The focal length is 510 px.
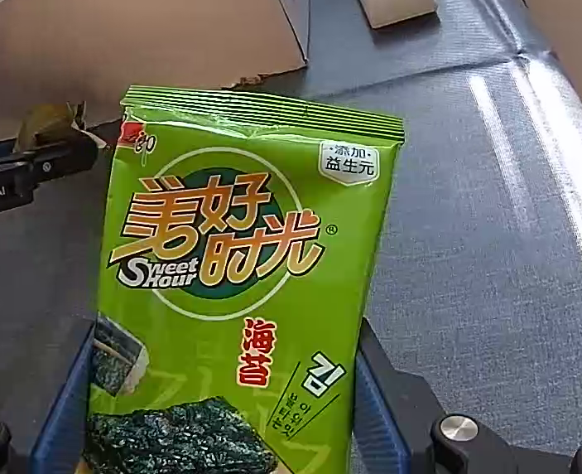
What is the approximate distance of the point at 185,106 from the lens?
11.7cm

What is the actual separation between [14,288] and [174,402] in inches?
9.12

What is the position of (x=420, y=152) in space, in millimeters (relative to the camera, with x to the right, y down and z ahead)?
(65, -41, 243)

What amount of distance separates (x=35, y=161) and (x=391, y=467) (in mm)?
219

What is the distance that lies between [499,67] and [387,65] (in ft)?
0.218

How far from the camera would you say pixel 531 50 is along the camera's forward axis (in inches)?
10.08

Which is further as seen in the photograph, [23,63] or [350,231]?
[23,63]

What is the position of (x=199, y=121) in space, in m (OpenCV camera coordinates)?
(-0.021, -0.027, 0.114)

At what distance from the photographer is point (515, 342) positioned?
181mm

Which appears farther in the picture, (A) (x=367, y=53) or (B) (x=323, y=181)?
(A) (x=367, y=53)

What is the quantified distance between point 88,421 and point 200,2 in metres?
0.240

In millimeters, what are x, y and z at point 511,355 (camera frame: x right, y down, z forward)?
(85, 46, 179)

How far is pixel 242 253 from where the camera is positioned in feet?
0.354

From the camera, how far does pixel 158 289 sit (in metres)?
0.105

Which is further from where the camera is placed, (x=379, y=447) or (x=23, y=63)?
(x=23, y=63)

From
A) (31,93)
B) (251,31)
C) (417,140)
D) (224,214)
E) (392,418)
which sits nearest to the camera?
(392,418)

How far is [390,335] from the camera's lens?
20.0 centimetres

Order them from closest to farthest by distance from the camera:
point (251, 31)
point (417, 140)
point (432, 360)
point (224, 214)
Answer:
point (224, 214), point (432, 360), point (417, 140), point (251, 31)

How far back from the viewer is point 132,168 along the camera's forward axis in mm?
111

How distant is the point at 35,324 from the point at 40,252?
5.3cm

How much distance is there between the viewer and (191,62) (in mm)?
301

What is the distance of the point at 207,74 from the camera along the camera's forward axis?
30.8 centimetres

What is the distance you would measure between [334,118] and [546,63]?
199 mm
